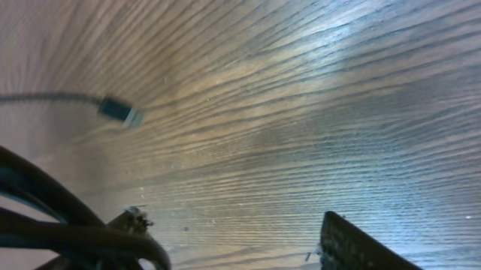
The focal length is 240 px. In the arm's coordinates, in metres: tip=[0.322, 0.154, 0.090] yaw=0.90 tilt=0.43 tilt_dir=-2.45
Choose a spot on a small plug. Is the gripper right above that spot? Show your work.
Small plug: pixel (114, 108)
Going straight down, the gripper lands at: (295, 139)
Gap right in the image ≈ -0.196 m
Gap up in the image ≈ 0.002 m
Image right, in the arm's axes = (cos(yaw), sin(yaw)) = (cos(0.90), sin(0.90)) = (0.622, 0.783)
Image up, in the arm's axes = (-sin(yaw), cos(yaw)) = (-0.783, 0.622)
Move = gap right * image right + gap up * image up = -0.196 * (0.622, 0.783) + 0.002 * (-0.783, 0.622) = (-0.123, -0.152) m
New position = tip + move = (0.322, 0.154) + (-0.123, -0.152) = (0.199, 0.002) m
Length of the move = sqrt((-0.123)^2 + (-0.152)^2) = 0.196 m
Lined up (within 0.02 m)? 0.196 >= 0.02, so no
